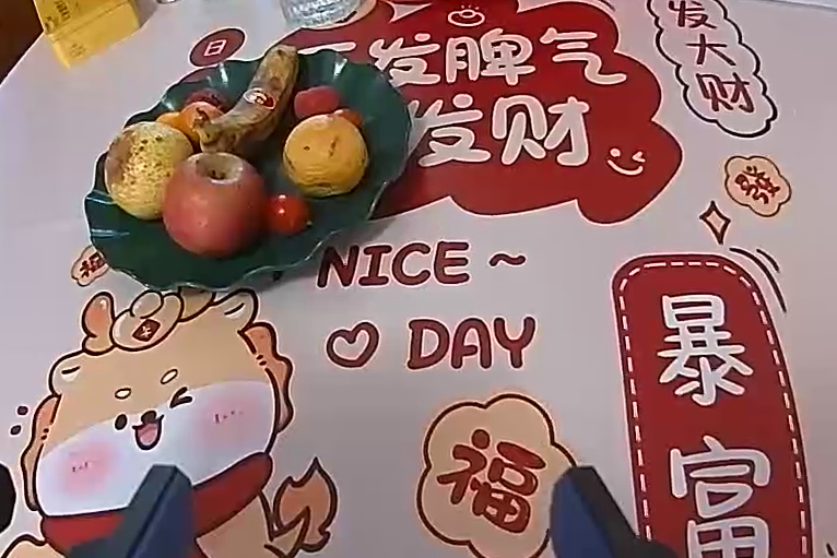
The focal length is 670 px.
1. What's the grasp width for the yellow-orange fruit at (323, 154)? In centimetres, please. Return JSON.
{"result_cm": 6}
2. What's the grasp width for the red apple at (212, 203)? In centimetres, please. Return JSON.
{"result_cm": 7}
3. Taking depth into account, what's the distance between the spotted banana at (256, 108) and the spotted pear at (149, 168)? In centimetres, please. Return JSON.
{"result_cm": 9}
4. For this image, determine the depth of the red apple at (212, 203). In centimetres, please. Return JSON.
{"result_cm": 39}
